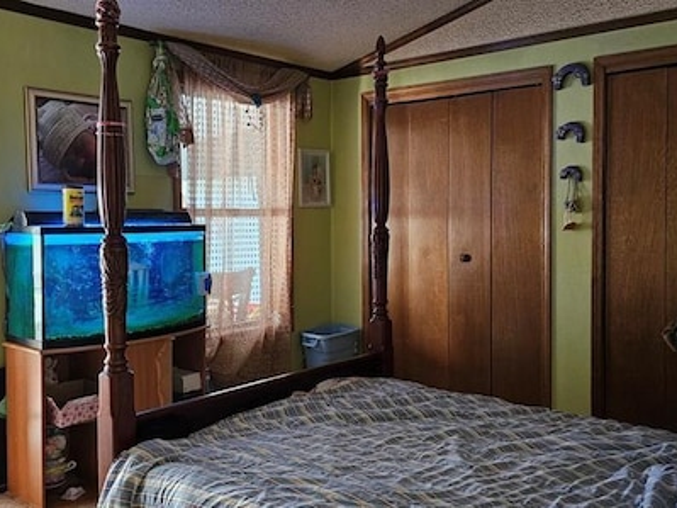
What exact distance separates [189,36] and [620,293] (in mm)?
2495

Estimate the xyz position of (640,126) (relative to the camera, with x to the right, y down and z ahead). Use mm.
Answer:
(1436, -607, 3670)

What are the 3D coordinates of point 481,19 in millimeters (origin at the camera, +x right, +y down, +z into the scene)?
(724, -1195, 3886)

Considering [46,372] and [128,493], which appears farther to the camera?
[46,372]

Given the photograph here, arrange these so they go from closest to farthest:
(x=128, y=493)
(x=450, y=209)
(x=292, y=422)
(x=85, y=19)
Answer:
(x=128, y=493) → (x=292, y=422) → (x=85, y=19) → (x=450, y=209)

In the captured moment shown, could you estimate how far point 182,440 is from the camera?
6.98 feet

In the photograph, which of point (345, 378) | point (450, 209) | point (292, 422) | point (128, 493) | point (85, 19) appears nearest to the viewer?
point (128, 493)

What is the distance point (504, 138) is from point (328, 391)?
2.06m

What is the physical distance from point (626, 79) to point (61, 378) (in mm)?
2986

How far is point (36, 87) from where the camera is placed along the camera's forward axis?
3.22 meters

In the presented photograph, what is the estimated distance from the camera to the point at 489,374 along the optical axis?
4220 mm

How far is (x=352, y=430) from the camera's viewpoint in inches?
89.2

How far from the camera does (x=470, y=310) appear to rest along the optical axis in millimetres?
4254

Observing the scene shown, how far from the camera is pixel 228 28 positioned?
3705 mm

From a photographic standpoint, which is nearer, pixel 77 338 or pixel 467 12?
pixel 77 338

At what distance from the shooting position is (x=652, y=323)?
3.68m

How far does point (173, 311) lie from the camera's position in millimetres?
3394

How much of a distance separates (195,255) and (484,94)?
182 cm

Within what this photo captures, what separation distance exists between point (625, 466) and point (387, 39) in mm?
2974

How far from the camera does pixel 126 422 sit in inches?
80.8

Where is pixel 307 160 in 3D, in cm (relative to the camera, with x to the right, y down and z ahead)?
(-19, -57, 463)

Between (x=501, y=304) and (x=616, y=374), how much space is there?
677 millimetres

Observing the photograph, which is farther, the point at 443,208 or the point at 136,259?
the point at 443,208
